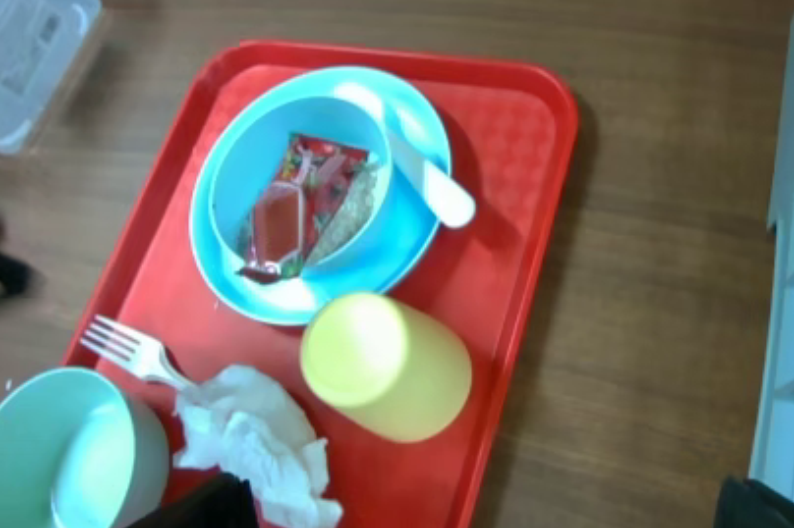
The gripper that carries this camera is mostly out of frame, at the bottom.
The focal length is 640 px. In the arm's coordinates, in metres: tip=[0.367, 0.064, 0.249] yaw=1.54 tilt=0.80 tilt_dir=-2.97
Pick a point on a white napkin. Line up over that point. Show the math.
White napkin: pixel (266, 440)
Spot straight below the gripper: (585, 508)
Gap right in the picture ≈ -0.149 m
Gap up in the picture ≈ 0.029 m
Picture right, in the arm's axes = (cos(yaw), sin(yaw)) = (cos(1.54), sin(1.54)) = (0.031, 1.000)
Picture up, in the arm's axes = (-sin(yaw), cos(yaw)) = (-1.000, 0.031)
Move = gap right · picture right + gap up · picture up = -0.149 · (0.031, 1.000) + 0.029 · (-1.000, 0.031) = (-0.034, -0.148) m
Goal = tip + move = (0.367, 0.064) + (-0.034, -0.148) = (0.333, -0.084) m
Length of the move = √((-0.034)² + (-0.148)²) = 0.152 m
Lined up before the move (within 0.02 m)? 0.152 ≥ 0.02, so no
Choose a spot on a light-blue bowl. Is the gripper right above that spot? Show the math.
Light-blue bowl: pixel (221, 158)
Spot straight below the gripper: (585, 508)
Gap right in the picture ≈ -0.235 m
Gap up in the picture ≈ 0.223 m
Picture right, in the arm's axes = (cos(yaw), sin(yaw)) = (cos(1.54), sin(1.54)) = (0.031, 1.000)
Picture up, in the arm's axes = (-sin(yaw), cos(yaw)) = (-1.000, 0.031)
Move = gap right · picture right + gap up · picture up = -0.235 · (0.031, 1.000) + 0.223 · (-1.000, 0.031) = (-0.230, -0.228) m
Goal = tip + move = (0.367, 0.064) + (-0.230, -0.228) = (0.137, -0.164) m
Length of the move = √((-0.230)² + (-0.228)²) = 0.324 m
Lined up (within 0.02 m)? 0.324 ≥ 0.02, so no
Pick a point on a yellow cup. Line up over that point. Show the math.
Yellow cup: pixel (384, 368)
Spot straight below the gripper: (585, 508)
Gap right in the picture ≈ -0.084 m
Gap up in the picture ≈ 0.060 m
Picture right, in the arm's axes = (cos(yaw), sin(yaw)) = (cos(1.54), sin(1.54)) = (0.031, 1.000)
Picture up, in the arm's axes = (-sin(yaw), cos(yaw)) = (-1.000, 0.031)
Move = gap right · picture right + gap up · picture up = -0.084 · (0.031, 1.000) + 0.060 · (-1.000, 0.031) = (-0.063, -0.082) m
Goal = tip + move = (0.367, 0.064) + (-0.063, -0.082) = (0.304, -0.018) m
Length of the move = √((-0.063)² + (-0.082)²) = 0.103 m
Lined up before the move (within 0.02 m)? 0.103 ≥ 0.02, so no
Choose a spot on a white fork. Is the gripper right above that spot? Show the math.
White fork: pixel (128, 348)
Spot straight below the gripper: (585, 508)
Gap right in the picture ≈ -0.298 m
Gap up in the picture ≈ 0.098 m
Picture right, in the arm's axes = (cos(yaw), sin(yaw)) = (cos(1.54), sin(1.54)) = (0.031, 1.000)
Picture up, in the arm's axes = (-sin(yaw), cos(yaw)) = (-1.000, 0.031)
Move = gap right · picture right + gap up · picture up = -0.298 · (0.031, 1.000) + 0.098 · (-1.000, 0.031) = (-0.107, -0.295) m
Goal = tip + move = (0.367, 0.064) + (-0.107, -0.295) = (0.260, -0.231) m
Length of the move = √((-0.107)² + (-0.295)²) = 0.314 m
Lined up (within 0.02 m)? 0.314 ≥ 0.02, so no
